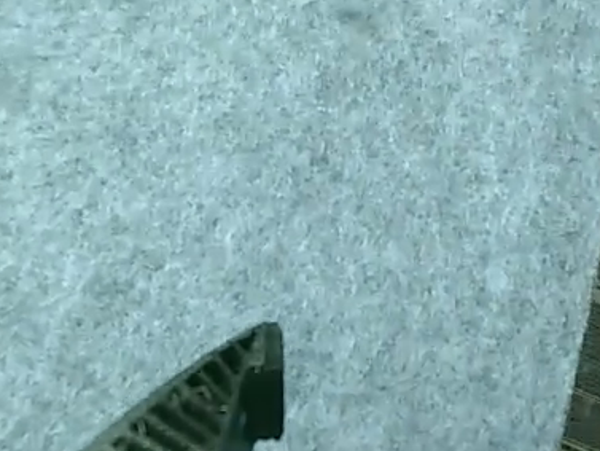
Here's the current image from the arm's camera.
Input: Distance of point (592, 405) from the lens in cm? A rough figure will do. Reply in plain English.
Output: 97 cm from the camera.
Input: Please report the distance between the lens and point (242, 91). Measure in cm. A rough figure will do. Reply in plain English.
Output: About 20 cm from the camera.
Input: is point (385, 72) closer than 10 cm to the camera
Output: Nope.
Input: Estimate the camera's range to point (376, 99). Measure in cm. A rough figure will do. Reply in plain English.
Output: The camera is 20 cm from point (376, 99).
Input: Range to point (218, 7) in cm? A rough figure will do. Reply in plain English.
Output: The depth is 20 cm.
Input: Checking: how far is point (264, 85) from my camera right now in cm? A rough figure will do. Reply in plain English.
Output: That's 20 cm.
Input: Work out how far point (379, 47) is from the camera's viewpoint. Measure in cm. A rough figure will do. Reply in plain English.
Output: Approximately 21 cm.
